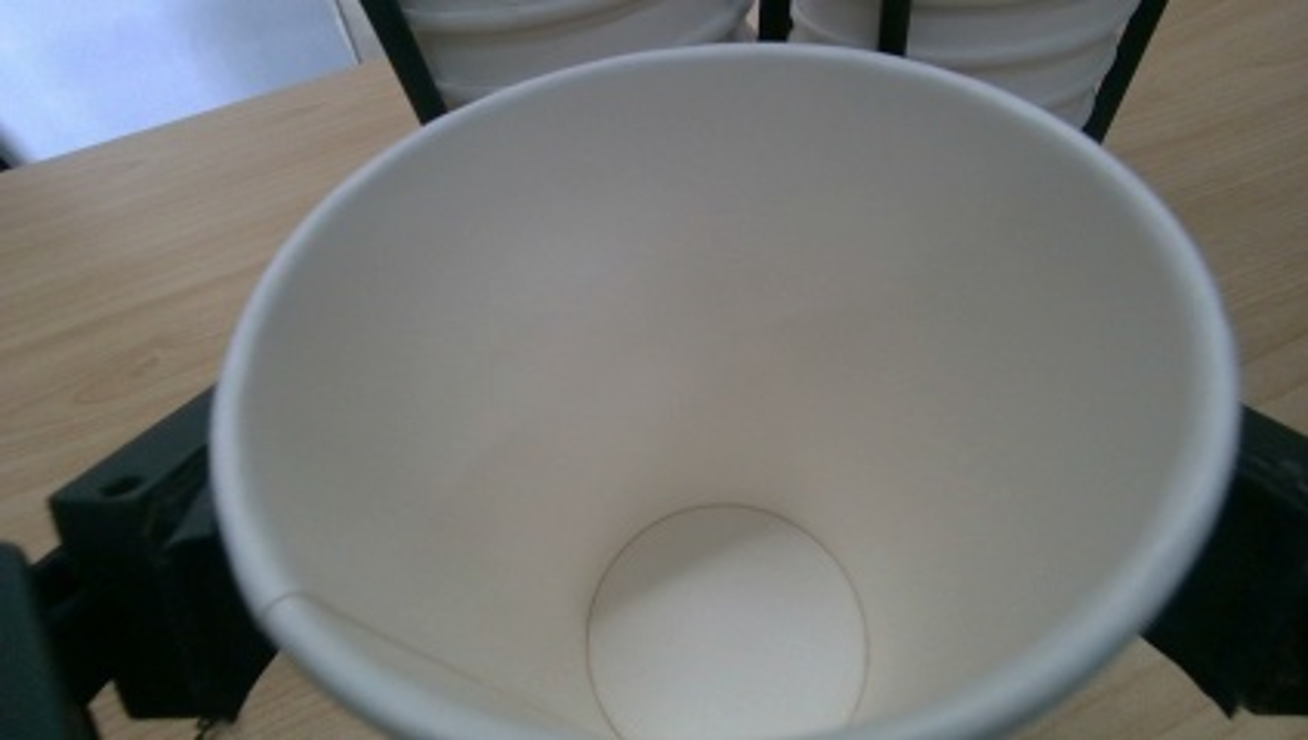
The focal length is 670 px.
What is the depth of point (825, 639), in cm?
10.8
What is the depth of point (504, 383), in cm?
9.0
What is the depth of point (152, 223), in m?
0.288
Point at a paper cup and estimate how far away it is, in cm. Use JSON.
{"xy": [726, 402], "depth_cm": 10.9}
